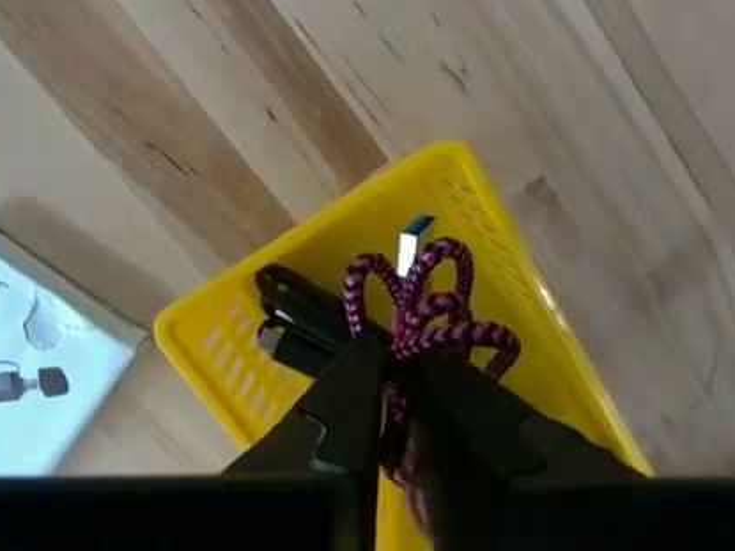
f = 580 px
Tell me the distance from the viewpoint to point (x=190, y=319). Round it. -> ~19 centimeters
Tell me the distance from the viewpoint to the small yellow basket @ (x=537, y=287). Round it. -> ~17 centimeters
Tell me the distance from the viewpoint to point (x=22, y=472). Round it. -> ~25 centimeters
Tell me the distance from the viewpoint to point (x=590, y=181). Round it. -> ~22 centimeters
Tell me the distance from the viewpoint to point (x=116, y=349). Round it. -> ~23 centimeters
Tell me the distance from the viewpoint to point (x=128, y=96). Round it. -> ~21 centimeters
